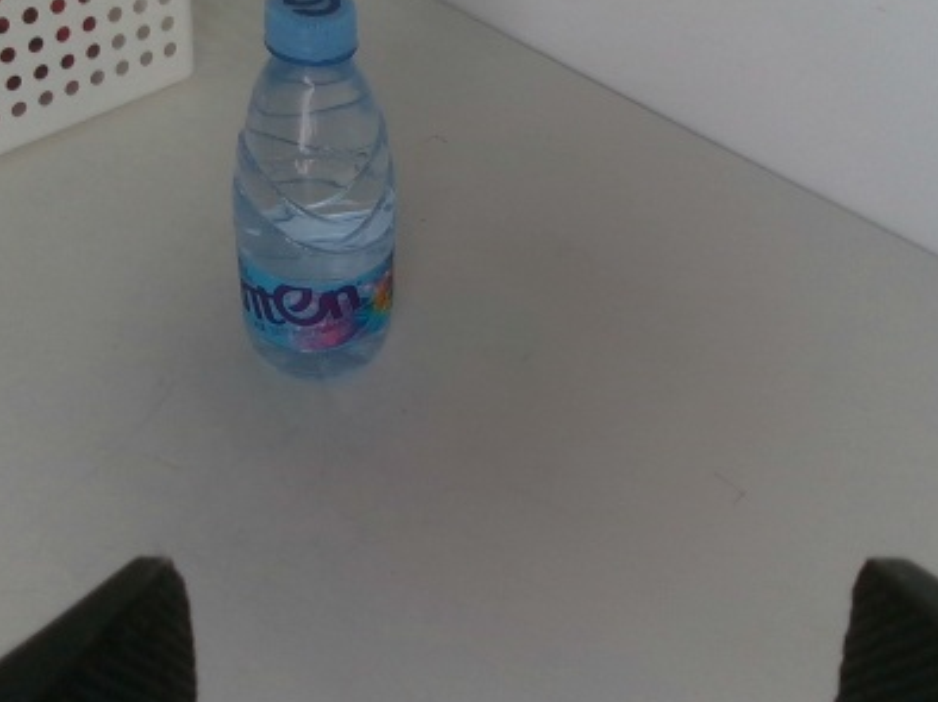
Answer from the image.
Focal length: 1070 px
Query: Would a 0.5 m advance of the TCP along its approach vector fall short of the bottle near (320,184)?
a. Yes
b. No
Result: b. No
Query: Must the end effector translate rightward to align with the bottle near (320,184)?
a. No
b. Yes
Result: a. No
